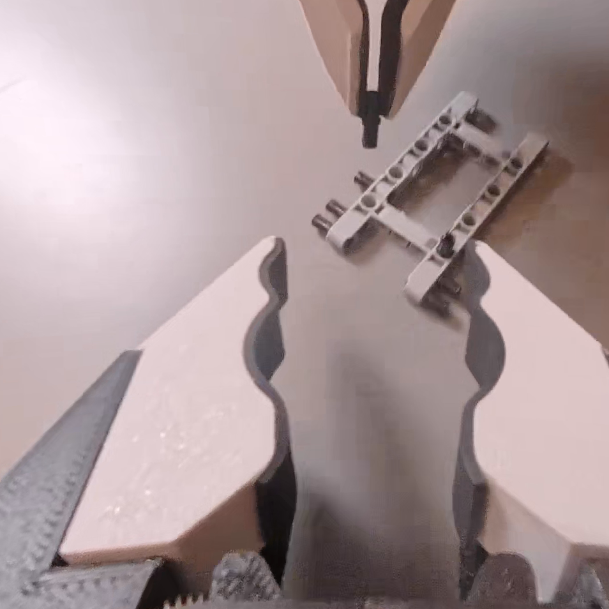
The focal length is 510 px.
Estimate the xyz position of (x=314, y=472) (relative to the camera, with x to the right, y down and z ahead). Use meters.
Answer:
(0.005, 0.049, 0.154)

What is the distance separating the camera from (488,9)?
0.225m

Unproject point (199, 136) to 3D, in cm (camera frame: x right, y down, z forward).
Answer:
(-3.8, -6.7, 20.8)

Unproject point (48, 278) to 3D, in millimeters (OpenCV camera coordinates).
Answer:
(-83, -10, 188)

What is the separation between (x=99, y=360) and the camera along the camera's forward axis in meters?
0.174

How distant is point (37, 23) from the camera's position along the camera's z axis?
0.240 m

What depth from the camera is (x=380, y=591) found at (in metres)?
0.140

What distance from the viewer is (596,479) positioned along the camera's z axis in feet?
0.216

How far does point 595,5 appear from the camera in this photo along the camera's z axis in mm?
221

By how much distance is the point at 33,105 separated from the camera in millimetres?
221

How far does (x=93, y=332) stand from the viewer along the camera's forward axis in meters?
0.179

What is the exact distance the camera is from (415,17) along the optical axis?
0.404 ft
